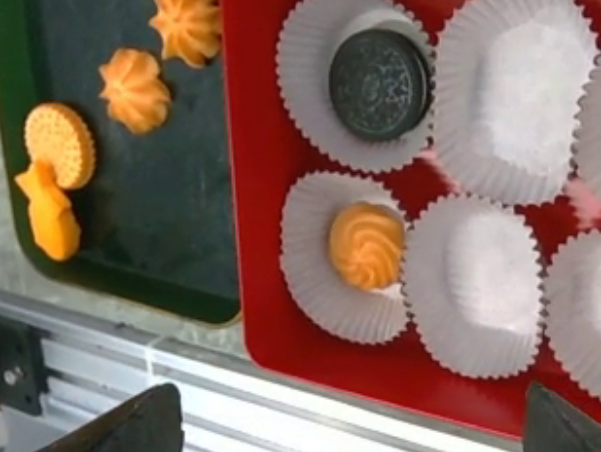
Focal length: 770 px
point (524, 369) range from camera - 12.2 inches
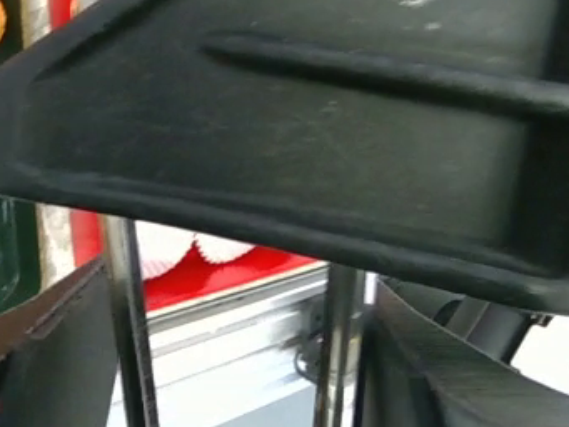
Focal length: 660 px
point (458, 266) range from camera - 3.0 inches
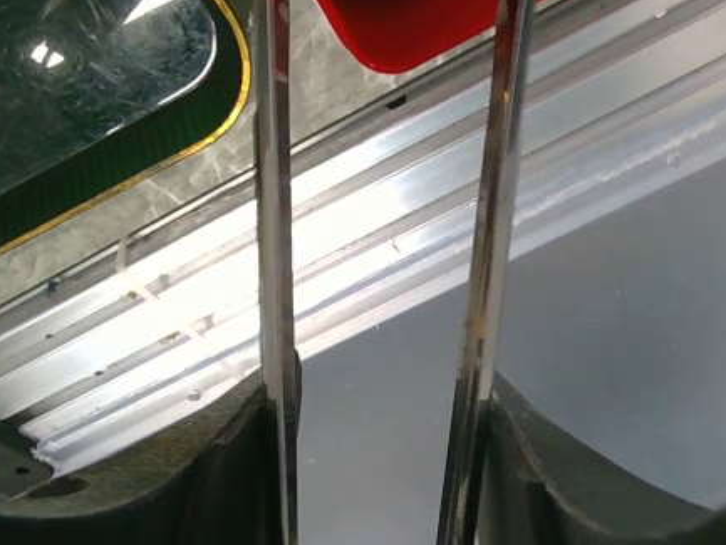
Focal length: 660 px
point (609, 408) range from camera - 15.1 inches
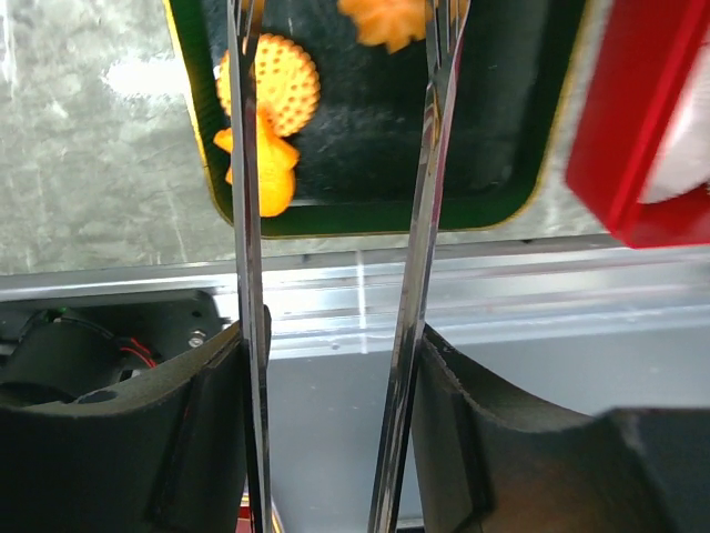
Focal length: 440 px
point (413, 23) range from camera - 7.7 inches
